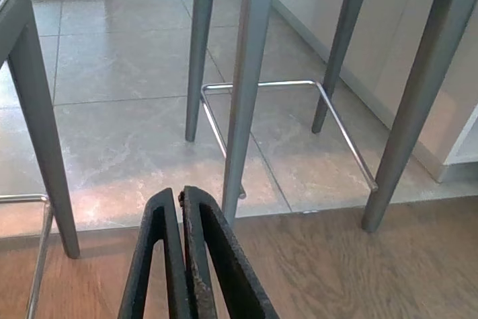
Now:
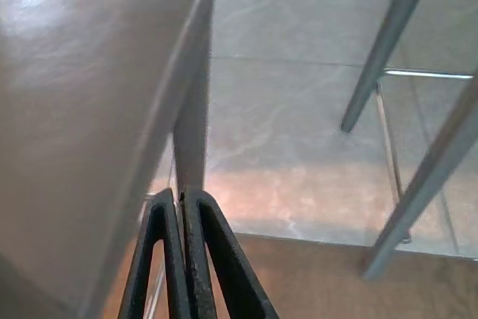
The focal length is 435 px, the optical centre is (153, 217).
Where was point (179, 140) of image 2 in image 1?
[31, 115]
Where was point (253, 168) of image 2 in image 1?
[119, 179]
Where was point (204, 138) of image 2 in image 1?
[52, 115]
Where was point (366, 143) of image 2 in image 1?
[208, 147]
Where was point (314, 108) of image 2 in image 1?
[163, 128]
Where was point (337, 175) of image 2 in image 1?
[189, 172]
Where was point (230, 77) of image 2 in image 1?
[89, 116]
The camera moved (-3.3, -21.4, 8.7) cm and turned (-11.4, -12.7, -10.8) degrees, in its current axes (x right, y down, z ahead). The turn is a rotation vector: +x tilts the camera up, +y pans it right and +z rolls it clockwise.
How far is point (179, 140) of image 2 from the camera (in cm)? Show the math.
Match in image 1: (31, 115)
Lens distortion: small
Without the rotation = (31, 115) rotated by (11.4, 12.7, 10.8) degrees = (155, 10)
Shift in y = 10 − 140 = -130 px
Pixels from centre = 10 − 217 = -207 px
Depth = (focal length × move down − pixels from centre × move ahead) / shift = (435 × (-21.4) − (-207) × 8.7) / (-130) = (-9309 − (-1800.9)) / (-130) = -7508.1 / (-130) = 57.8 cm
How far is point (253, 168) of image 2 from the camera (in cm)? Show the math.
Match in image 1: (119, 179)
Lens distortion: small
Without the rotation = (119, 179) rotated by (11.4, 12.7, 10.8) degrees = (233, 92)
Shift in y = 92 − 168 = -76 px
Pixels from centre = 92 − 217 = -125 px
Depth = (focal length × move down − pixels from centre × move ahead) / shift = (435 × (-21.4) − (-125) × 8.7) / (-76) = (-9309 − (-1087.5)) / (-76) = -8221.5 / (-76) = 108.2 cm
